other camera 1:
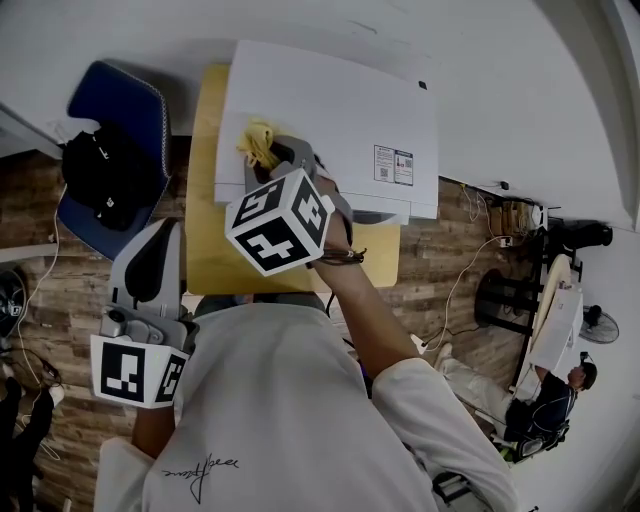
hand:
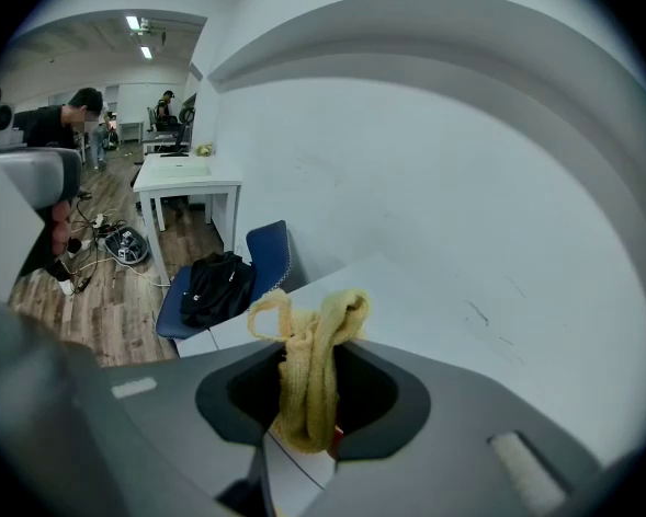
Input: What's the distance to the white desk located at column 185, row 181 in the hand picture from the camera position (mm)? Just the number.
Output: 667
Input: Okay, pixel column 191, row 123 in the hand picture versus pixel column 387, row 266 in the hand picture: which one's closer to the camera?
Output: pixel column 387, row 266 in the hand picture
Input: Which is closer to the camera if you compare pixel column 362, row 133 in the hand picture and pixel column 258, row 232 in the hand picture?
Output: pixel column 362, row 133 in the hand picture
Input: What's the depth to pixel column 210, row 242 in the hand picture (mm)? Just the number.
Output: 1392
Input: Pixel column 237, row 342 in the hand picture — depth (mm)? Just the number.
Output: 107
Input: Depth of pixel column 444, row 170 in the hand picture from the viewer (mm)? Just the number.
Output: 276
